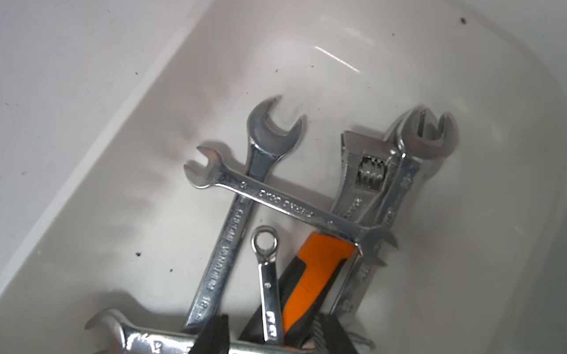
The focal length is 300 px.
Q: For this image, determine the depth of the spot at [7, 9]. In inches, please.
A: approx. 6.9 inches
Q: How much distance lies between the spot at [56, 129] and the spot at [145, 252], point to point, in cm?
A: approx. 8.9 centimeters
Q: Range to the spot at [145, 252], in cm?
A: approx. 16.6 centimeters
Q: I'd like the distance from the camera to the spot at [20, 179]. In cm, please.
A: approx. 16.5 centimeters
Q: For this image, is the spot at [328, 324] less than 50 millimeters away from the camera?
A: no
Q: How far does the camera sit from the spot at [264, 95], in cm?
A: approx. 18.0 centimeters
